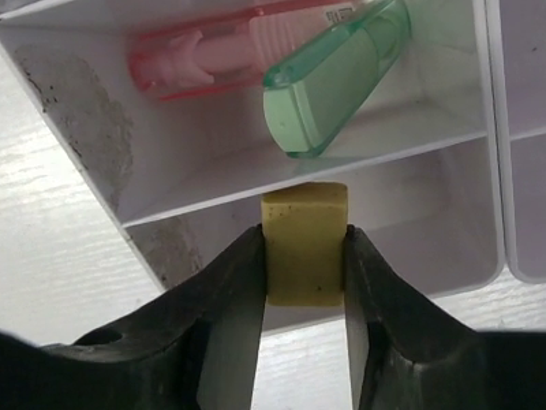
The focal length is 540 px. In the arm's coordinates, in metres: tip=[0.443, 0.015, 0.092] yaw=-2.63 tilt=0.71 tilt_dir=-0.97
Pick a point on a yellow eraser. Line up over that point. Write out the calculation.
Yellow eraser: at (305, 233)
Where the gripper would land: (303, 239)
Gap right in the image: about 0.002 m
Gap up in the image: about 0.006 m
Image right, in the arm's axes = (cos(yaw), sin(yaw)) = (cos(-2.63), sin(-2.63)) = (-0.872, -0.490)
Image up, in the arm's axes = (-sin(yaw), cos(yaw)) = (0.490, -0.872)
Move = gap right * image right + gap up * image up = 0.002 * (-0.872, -0.490) + 0.006 * (0.490, -0.872) = (0.001, -0.006) m
New position = tip + move = (0.443, 0.015) + (0.001, -0.006) = (0.444, 0.009) m
Length of the move = sqrt(0.001^2 + (-0.006)^2) = 0.006 m
Already lined up (within 0.02 m)? 0.006 < 0.02, so yes
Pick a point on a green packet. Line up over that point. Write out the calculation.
Green packet: at (326, 81)
Where the gripper would land: (303, 239)
Gap right in the image: about 0.006 m
Gap up in the image: about 0.043 m
Image right, in the arm's axes = (cos(yaw), sin(yaw)) = (cos(-2.63), sin(-2.63)) = (-0.872, -0.490)
Image up, in the arm's axes = (-sin(yaw), cos(yaw)) = (0.490, -0.872)
Move = gap right * image right + gap up * image up = 0.006 * (-0.872, -0.490) + 0.043 * (0.490, -0.872) = (0.016, -0.040) m
New position = tip + move = (0.443, 0.015) + (0.016, -0.040) = (0.459, -0.025) m
Length of the move = sqrt(0.016^2 + (-0.040)^2) = 0.043 m
Already lined up (within 0.02 m)? 0.043 >= 0.02, so no
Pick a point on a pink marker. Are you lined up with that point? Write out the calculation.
Pink marker: at (209, 52)
Where the gripper would land: (303, 239)
Gap right in the image: about -0.031 m
Gap up in the image: about 0.052 m
Image right, in the arm's axes = (cos(yaw), sin(yaw)) = (cos(-2.63), sin(-2.63)) = (-0.872, -0.490)
Image up, in the arm's axes = (-sin(yaw), cos(yaw)) = (0.490, -0.872)
Move = gap right * image right + gap up * image up = -0.031 * (-0.872, -0.490) + 0.052 * (0.490, -0.872) = (0.053, -0.030) m
New position = tip + move = (0.443, 0.015) + (0.053, -0.030) = (0.496, -0.015) m
Length of the move = sqrt(0.053^2 + (-0.030)^2) = 0.061 m
Lined up (within 0.02 m)? 0.061 >= 0.02, so no
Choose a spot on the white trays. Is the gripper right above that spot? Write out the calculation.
White trays: at (483, 52)
Where the gripper would land: (303, 239)
Gap right in the image: about 0.041 m
Gap up in the image: about 0.049 m
Image right, in the arm's axes = (cos(yaw), sin(yaw)) = (cos(-2.63), sin(-2.63)) = (-0.872, -0.490)
Image up, in the arm's axes = (-sin(yaw), cos(yaw)) = (0.490, -0.872)
Move = gap right * image right + gap up * image up = 0.041 * (-0.872, -0.490) + 0.049 * (0.490, -0.872) = (-0.012, -0.063) m
New position = tip + move = (0.443, 0.015) + (-0.012, -0.063) = (0.431, -0.048) m
Length of the move = sqrt((-0.012)^2 + (-0.063)^2) = 0.064 m
Lined up (within 0.02 m)? 0.064 >= 0.02, so no
